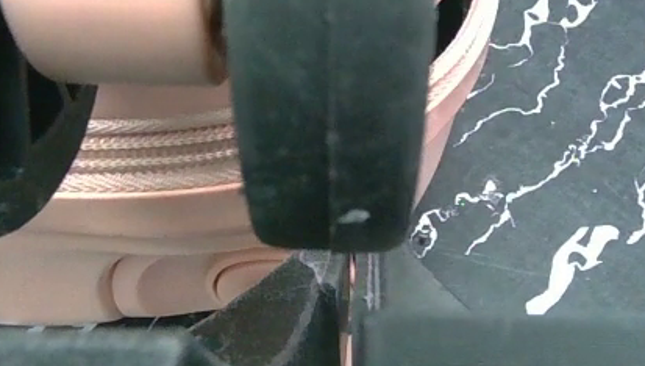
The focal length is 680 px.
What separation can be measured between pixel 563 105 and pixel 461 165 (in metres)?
0.057

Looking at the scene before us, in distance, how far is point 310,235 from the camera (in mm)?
68

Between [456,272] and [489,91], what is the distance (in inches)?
3.52

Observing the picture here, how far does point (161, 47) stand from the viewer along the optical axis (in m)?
0.062

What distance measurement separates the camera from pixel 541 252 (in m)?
0.242

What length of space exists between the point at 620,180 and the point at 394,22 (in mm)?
236

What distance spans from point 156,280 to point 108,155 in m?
0.067

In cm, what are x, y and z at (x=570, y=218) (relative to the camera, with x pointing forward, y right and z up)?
(24.9, 9.4, -1.3)

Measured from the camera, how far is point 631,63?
29.4 cm

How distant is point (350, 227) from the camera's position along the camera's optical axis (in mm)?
66

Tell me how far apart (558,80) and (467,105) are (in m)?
0.045

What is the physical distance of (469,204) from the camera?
0.254m

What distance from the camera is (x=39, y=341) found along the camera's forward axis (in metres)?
0.035

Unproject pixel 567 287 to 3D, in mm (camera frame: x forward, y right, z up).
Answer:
(234, 87, -37)

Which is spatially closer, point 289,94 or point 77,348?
point 77,348

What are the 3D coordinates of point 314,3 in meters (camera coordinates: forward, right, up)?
(0.051, -0.001, 0.014)

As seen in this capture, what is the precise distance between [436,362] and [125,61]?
4.4cm

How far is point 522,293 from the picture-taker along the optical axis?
233 mm

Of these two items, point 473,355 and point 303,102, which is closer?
point 473,355

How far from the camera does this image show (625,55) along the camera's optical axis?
0.297 m
